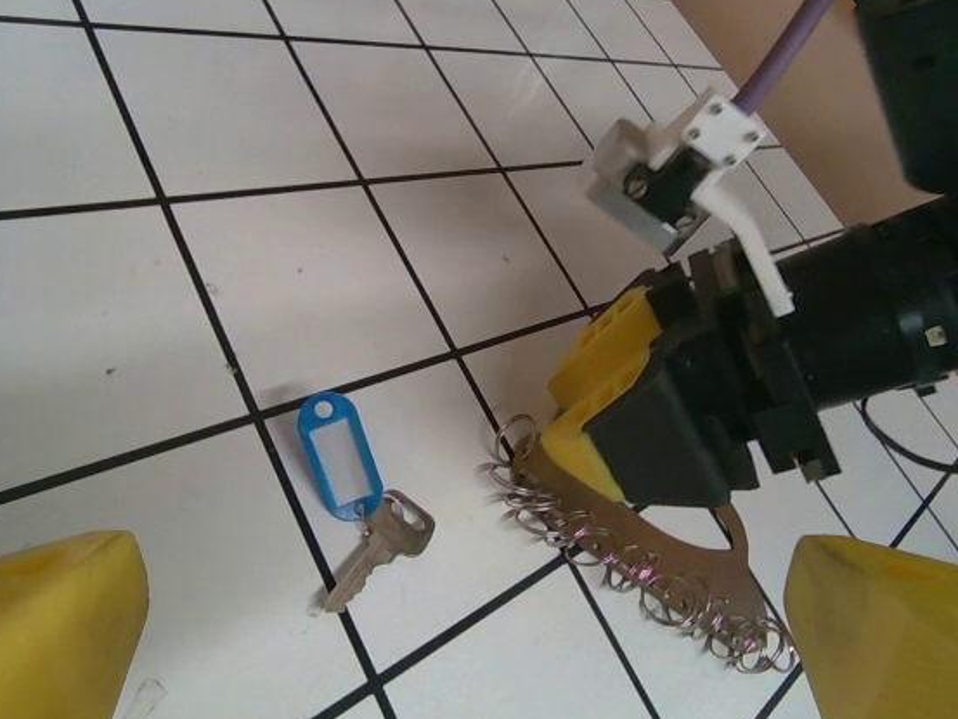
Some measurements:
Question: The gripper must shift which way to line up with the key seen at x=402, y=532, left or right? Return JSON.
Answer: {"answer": "left"}

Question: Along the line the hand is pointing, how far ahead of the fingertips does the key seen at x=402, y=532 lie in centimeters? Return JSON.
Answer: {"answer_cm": 12.4}

